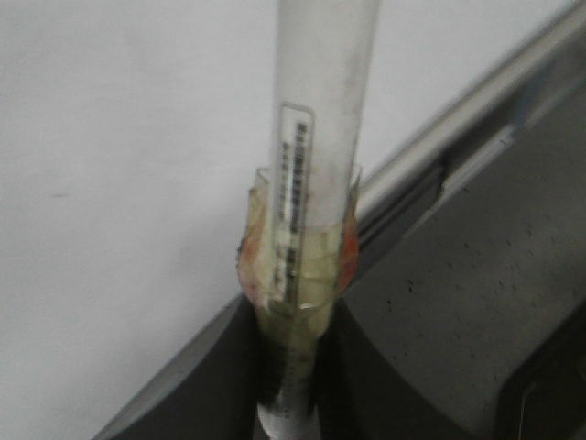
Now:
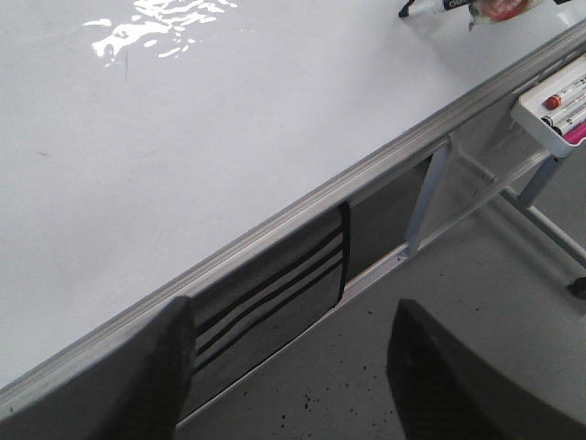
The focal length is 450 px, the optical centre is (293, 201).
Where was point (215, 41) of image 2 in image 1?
out of view
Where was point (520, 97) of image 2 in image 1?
out of view
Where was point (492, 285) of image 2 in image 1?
out of view
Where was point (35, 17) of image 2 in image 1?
out of view
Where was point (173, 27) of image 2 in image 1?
out of view
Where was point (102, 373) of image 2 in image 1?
on the gripper
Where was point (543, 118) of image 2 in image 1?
out of view
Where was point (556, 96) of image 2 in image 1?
out of view
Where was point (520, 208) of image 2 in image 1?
out of view
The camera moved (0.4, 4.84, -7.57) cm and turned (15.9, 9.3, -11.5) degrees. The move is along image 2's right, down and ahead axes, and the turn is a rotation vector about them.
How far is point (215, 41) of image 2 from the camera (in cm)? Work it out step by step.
Same point in image 1: out of view, so can't triangulate
Depth by eye ≈ 25.9 cm
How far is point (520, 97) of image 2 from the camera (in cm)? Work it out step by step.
Same point in image 1: out of view, so can't triangulate
Depth by eye ≈ 52.5 cm
